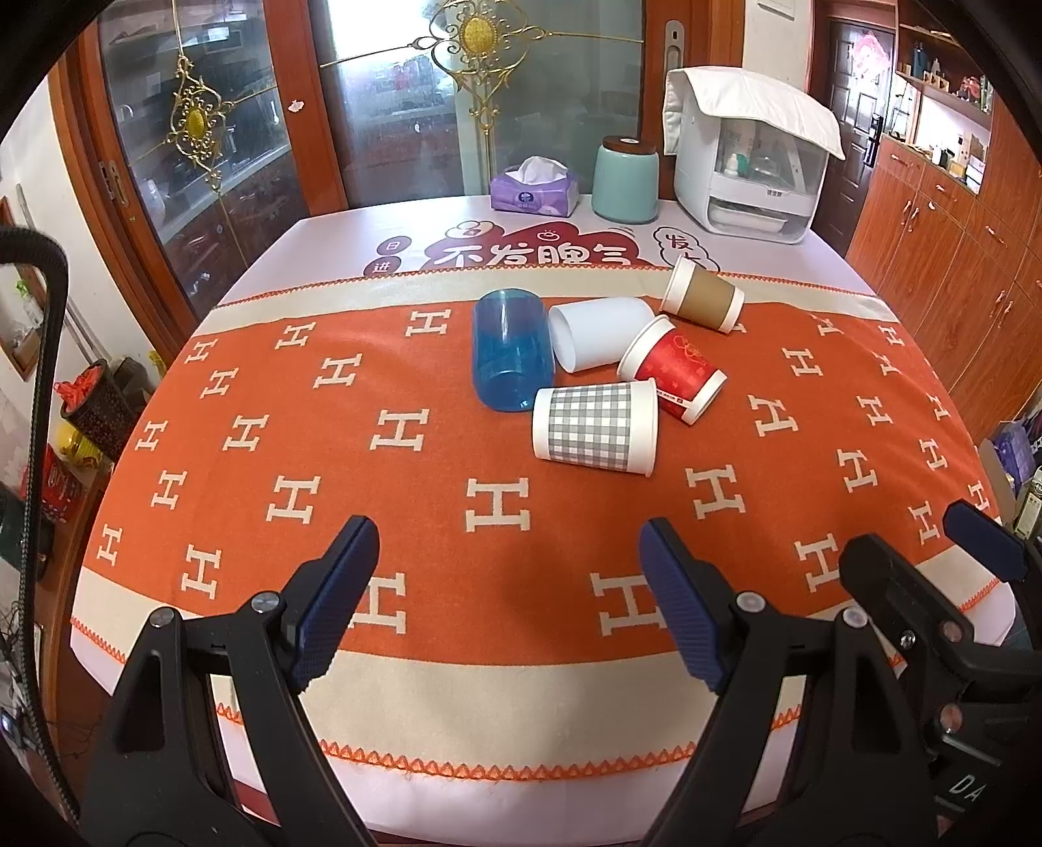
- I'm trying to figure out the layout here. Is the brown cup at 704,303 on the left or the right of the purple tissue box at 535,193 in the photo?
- right
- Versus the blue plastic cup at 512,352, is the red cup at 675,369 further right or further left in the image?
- right
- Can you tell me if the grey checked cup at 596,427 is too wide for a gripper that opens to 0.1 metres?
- no
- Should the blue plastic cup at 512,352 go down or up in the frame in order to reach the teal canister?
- up
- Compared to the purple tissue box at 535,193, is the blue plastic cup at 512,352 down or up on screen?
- down
